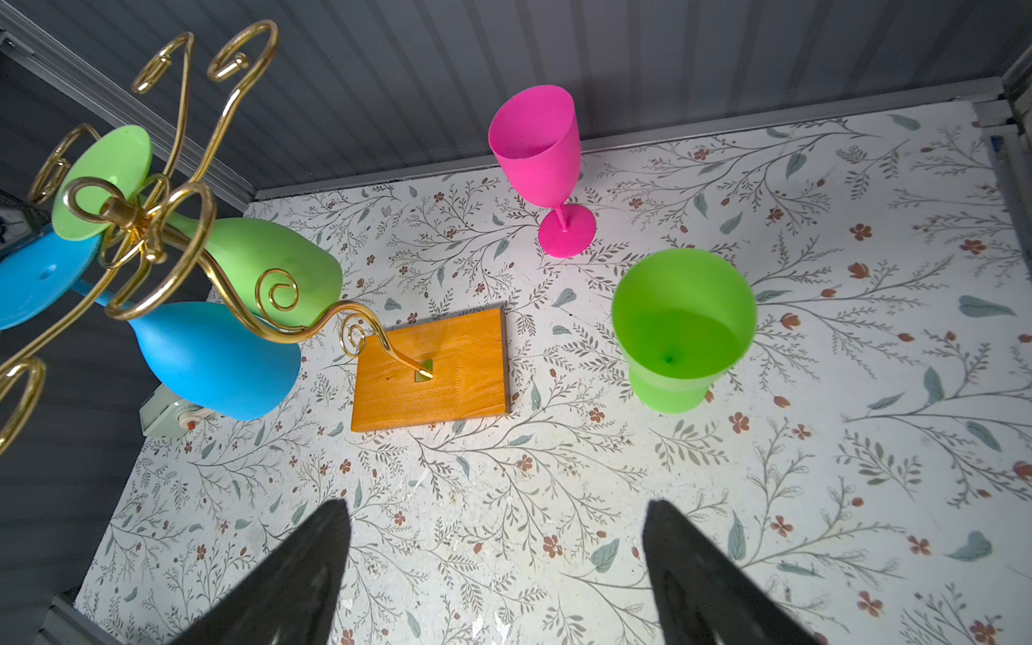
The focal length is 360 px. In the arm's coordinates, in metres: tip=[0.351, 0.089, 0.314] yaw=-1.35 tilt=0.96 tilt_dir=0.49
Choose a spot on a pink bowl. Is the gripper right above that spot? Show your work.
Pink bowl: at (532, 135)
Where the gripper would land: (602, 503)
Error right in the picture ≈ -0.017 m
Error up in the picture ≈ 0.326 m
Picture right, in the arm's axes = (cos(yaw), sin(yaw)) = (cos(-1.35), sin(-1.35)) = (0.219, -0.976)
Picture up, in the arm's axes = (-sin(yaw), cos(yaw)) = (0.976, 0.219)
Move = error right · picture right + error up · picture up = -0.017 · (0.219, -0.976) + 0.326 · (0.976, 0.219) = (0.314, 0.088) m
Target = tip + move = (0.351, 0.089) + (0.314, 0.088) = (0.665, 0.177) m
Distance to move = √(0.314² + 0.088²) = 0.326 m
Lined up (within 0.02 m)? 0.326 ≥ 0.02, so no
